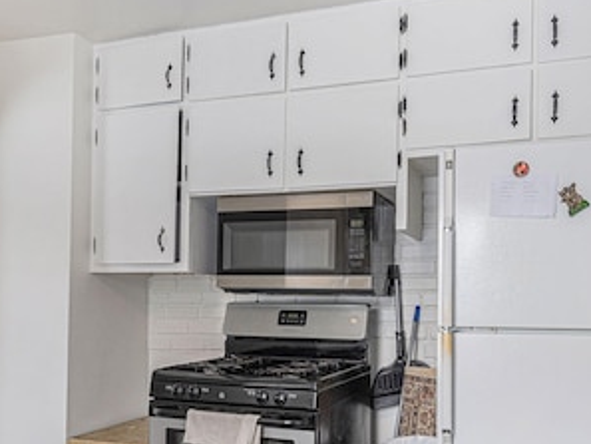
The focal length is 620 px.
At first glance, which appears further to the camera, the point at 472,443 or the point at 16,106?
the point at 16,106

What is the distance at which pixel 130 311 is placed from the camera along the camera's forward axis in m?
3.39

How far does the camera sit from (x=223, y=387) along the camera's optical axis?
2.45 metres

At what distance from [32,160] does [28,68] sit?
0.45 meters

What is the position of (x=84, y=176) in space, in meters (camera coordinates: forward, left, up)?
(3.18, 1.02, 0.20)

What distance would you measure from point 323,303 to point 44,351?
4.46 ft

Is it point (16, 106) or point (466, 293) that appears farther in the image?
point (16, 106)

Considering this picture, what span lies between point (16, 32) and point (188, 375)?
1.87 meters

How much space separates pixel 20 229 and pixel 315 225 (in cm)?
148

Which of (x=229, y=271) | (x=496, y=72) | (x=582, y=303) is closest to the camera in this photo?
(x=582, y=303)

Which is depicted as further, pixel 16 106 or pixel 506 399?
pixel 16 106

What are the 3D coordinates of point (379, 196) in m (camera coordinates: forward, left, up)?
(2.78, -0.38, 0.11)

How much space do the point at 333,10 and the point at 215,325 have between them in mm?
1650

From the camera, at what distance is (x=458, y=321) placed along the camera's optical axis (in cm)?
200

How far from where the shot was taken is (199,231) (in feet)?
10.1

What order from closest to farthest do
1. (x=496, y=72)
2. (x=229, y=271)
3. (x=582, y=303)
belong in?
(x=582, y=303)
(x=496, y=72)
(x=229, y=271)

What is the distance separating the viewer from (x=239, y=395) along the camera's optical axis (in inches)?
95.1

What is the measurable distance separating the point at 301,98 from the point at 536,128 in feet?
3.34

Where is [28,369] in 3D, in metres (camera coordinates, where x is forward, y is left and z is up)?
(3.05, 1.29, -0.73)

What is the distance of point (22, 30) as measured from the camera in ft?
10.4

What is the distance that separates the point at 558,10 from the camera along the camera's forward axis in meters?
2.41

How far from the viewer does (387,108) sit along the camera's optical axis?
104 inches

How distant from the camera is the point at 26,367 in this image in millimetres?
3058
